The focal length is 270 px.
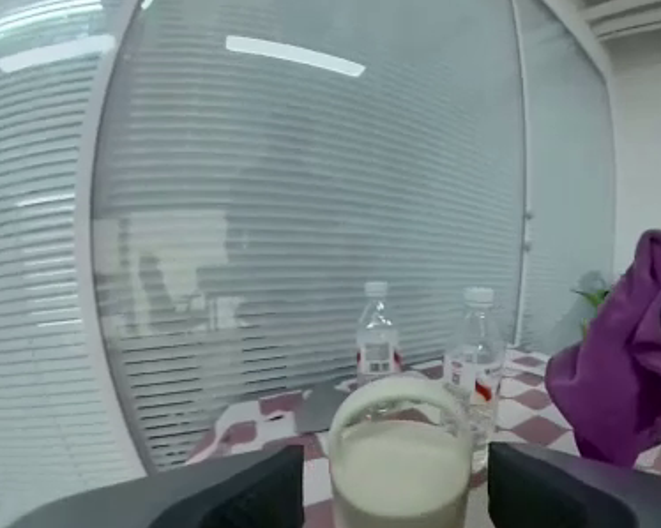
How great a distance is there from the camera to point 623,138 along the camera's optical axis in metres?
1.036

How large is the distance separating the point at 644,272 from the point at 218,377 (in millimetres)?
612

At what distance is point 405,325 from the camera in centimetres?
61.4

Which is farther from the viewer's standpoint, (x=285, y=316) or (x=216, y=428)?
(x=285, y=316)

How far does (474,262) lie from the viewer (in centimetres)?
68.3

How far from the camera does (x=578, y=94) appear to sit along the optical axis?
0.925m

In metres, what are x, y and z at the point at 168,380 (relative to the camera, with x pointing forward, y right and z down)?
(0.461, -0.315, 0.203)

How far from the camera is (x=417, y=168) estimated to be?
0.624 meters

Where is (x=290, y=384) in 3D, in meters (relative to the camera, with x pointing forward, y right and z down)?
(0.529, -0.091, 0.245)

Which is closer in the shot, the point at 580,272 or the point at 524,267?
the point at 524,267

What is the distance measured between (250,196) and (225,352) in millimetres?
293

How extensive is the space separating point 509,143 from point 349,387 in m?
0.882

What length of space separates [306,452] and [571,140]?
58.98 inches

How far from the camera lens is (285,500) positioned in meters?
0.062

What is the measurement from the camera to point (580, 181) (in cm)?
89.0

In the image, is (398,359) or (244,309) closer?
(398,359)

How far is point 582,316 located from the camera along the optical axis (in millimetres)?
912

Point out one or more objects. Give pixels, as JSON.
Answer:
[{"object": "drink container", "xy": [402, 474]}]
